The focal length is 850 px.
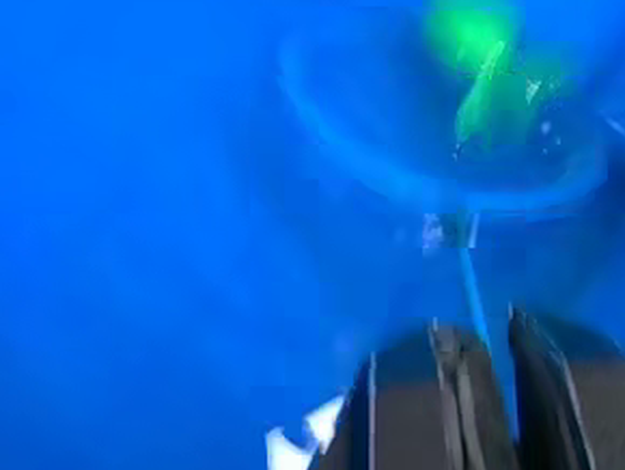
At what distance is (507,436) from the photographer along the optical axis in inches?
2.67

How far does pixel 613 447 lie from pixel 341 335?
0.369 ft

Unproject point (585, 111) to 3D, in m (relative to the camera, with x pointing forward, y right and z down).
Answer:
(0.201, 0.066, -0.030)

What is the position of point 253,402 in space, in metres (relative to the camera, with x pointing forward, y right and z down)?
(0.164, -0.011, 0.033)

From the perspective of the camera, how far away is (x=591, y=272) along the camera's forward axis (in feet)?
0.611

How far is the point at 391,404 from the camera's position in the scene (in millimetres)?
68

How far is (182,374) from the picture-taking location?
0.165 metres

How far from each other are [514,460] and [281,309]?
0.110 metres

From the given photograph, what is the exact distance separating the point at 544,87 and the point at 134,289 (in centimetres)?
10.5

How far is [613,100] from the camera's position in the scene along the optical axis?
0.654ft

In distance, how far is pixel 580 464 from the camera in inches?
2.39

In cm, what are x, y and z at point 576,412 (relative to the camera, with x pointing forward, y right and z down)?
(6.4, 2.1, 1.4)

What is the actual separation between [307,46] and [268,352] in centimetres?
7.4

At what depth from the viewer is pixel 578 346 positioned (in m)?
0.072

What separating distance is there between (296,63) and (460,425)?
0.461 ft

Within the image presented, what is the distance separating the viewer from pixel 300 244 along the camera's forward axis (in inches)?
7.11

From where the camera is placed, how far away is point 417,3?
21.4 cm

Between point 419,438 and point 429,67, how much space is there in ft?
0.480
